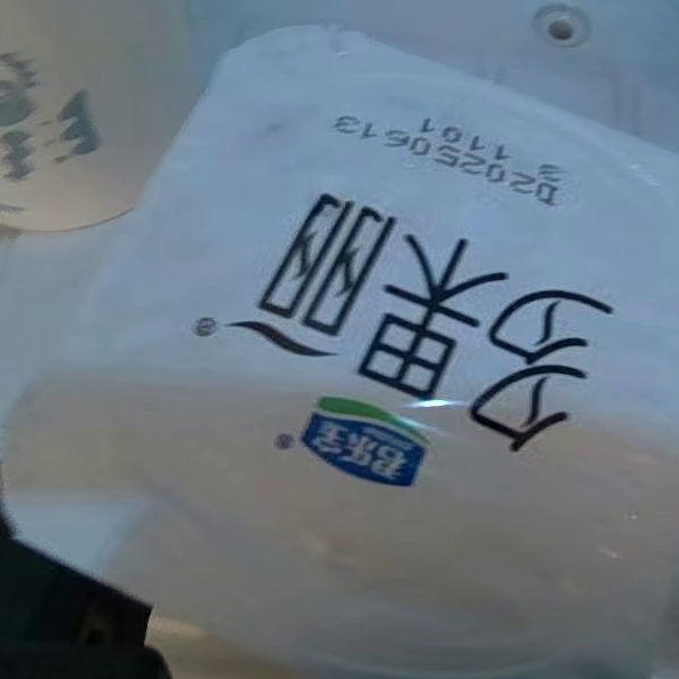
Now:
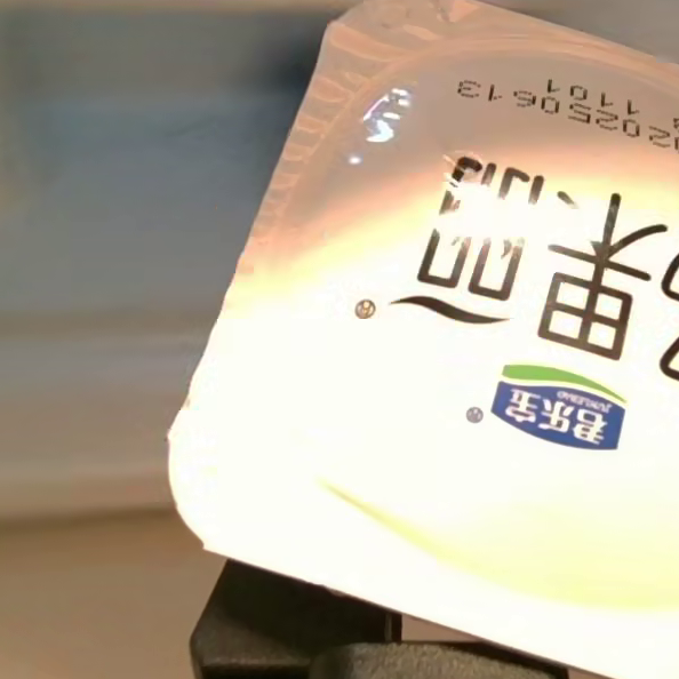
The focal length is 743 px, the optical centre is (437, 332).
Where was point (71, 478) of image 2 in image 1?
out of view
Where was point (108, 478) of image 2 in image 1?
out of view
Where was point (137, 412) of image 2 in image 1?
out of view
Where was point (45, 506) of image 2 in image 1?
out of view
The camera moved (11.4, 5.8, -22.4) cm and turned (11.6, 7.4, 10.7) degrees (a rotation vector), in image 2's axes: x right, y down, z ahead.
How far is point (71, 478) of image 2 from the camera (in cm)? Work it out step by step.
In image 1: out of view, so can't triangulate
Depth by eye ~ 29.8 cm
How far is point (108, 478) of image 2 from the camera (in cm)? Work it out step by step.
In image 1: out of view, so can't triangulate
Depth by eye ~ 30.0 cm
